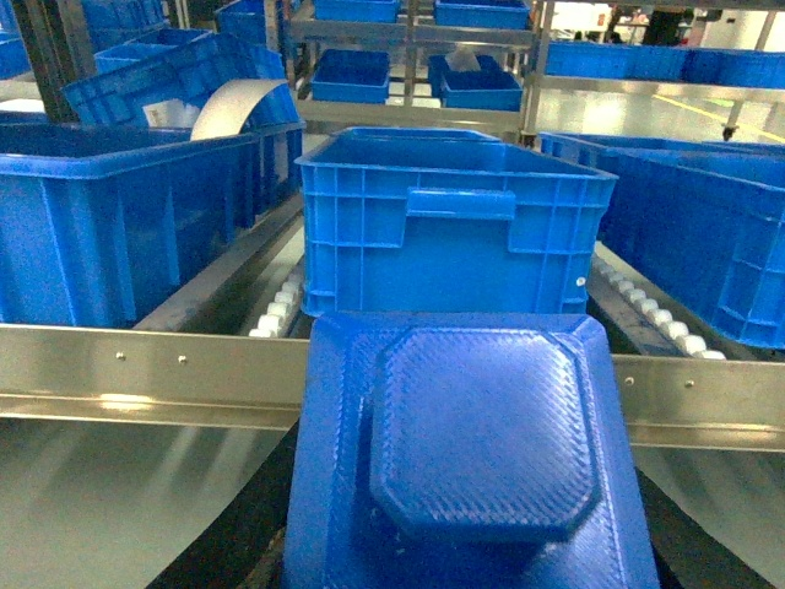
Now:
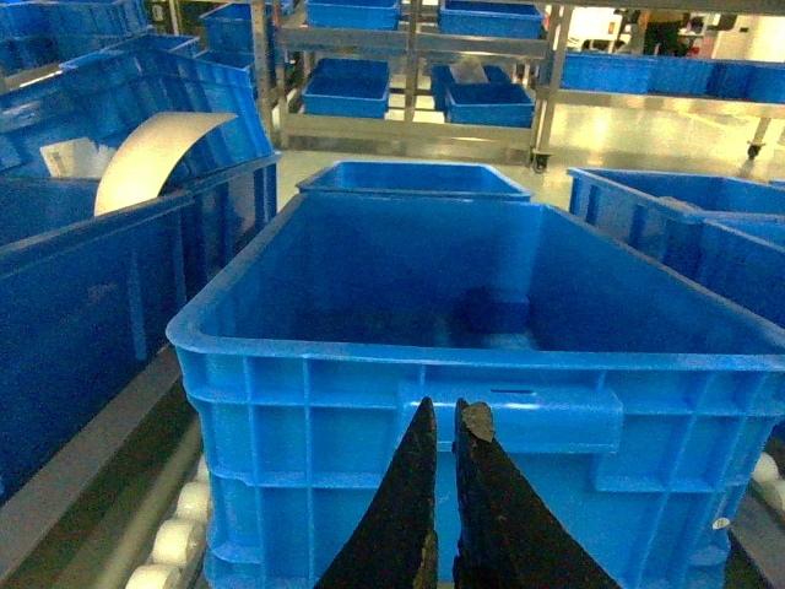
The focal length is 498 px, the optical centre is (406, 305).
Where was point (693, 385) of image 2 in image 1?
[552, 188]
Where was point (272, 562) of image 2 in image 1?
[341, 296]
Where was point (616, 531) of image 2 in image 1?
[523, 283]
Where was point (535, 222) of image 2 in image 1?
[500, 155]
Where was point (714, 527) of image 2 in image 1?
[577, 283]
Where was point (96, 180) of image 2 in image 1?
[187, 128]
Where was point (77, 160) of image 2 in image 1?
[169, 115]
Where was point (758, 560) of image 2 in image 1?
[605, 308]
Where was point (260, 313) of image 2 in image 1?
hidden
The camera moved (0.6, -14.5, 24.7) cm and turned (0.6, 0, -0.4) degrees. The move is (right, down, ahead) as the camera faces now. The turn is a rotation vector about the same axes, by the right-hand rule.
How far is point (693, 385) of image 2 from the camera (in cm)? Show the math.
Same point in image 1: (552, 188)
Lens distortion: small
Without the rotation = (552, 188) rotated by (-0.6, 0, 0.4) degrees = (552, 195)
Disparity in y = 195 - 385 = -190 px
Pixels from centre = 195 - 305 = -110 px
Depth = (focal length * move down - pixels from centre * move ahead) / disparity = (498 * (-14.5) - (-110) * 24.7) / (-190) = (-7221 - (-2717)) / (-190) = -4504 / (-190) = 23.7 cm
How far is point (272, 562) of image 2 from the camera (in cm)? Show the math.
Same point in image 1: (341, 296)
Lens distortion: small
Without the rotation = (341, 296) rotated by (-0.6, 0, 0.4) degrees = (341, 301)
Disparity in y = 301 - 562 = -261 px
Pixels from centre = 301 - 305 = -4 px
Depth = (focal length * move down - pixels from centre * move ahead) / disparity = (498 * (-14.5) - (-4) * 24.7) / (-261) = (-7221 - (-98.8)) / (-261) = -7122.2 / (-261) = 27.3 cm
